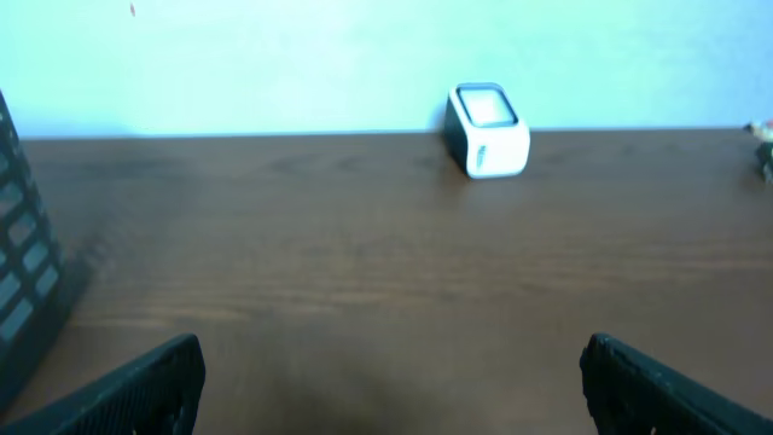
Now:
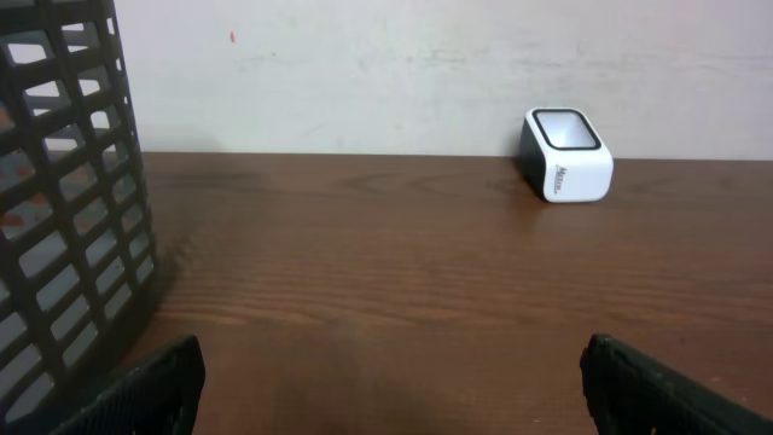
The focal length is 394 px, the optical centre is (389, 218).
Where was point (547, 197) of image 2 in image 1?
[471, 174]
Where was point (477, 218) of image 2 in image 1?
[404, 197]
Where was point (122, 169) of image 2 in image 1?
[3, 179]
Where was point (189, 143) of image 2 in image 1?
[93, 127]
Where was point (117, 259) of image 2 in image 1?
[10, 275]
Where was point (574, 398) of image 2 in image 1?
[488, 365]
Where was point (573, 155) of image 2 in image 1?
[493, 132]
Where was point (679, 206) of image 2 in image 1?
[586, 176]
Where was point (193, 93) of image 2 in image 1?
[92, 72]
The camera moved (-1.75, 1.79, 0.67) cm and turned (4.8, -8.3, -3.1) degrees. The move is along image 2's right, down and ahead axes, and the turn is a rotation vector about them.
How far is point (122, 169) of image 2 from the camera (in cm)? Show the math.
Same point in image 1: (3, 179)
Lens distortion: small
With the camera's turn undone = (3, 179) rotated by (-4.8, 8.3, 3.1) degrees = (105, 198)
Disparity in y = 198 - 169 = 29 px
Pixels from centre = 198 - 218 = -20 px
Depth = (focal length * move down - pixels from centre * move ahead) / disparity = (394 * 1.79 - (-20) * 0.67) / 29 = (705.26 - (-13.4)) / 29 = 718.66 / 29 = 24.8 cm
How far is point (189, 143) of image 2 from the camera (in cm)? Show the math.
Same point in image 1: (93, 127)
Lens distortion: small
With the camera's turn undone = (93, 127) rotated by (-4.8, 8.3, 3.1) degrees = (182, 155)
Disparity in y = 155 - 143 = 12 px
Pixels from centre = 155 - 218 = -63 px
Depth = (focal length * move down - pixels from centre * move ahead) / disparity = (394 * 1.79 - (-63) * 0.67) / 12 = (705.26 - (-42.21)) / 12 = 747.47 / 12 = 62.3 cm
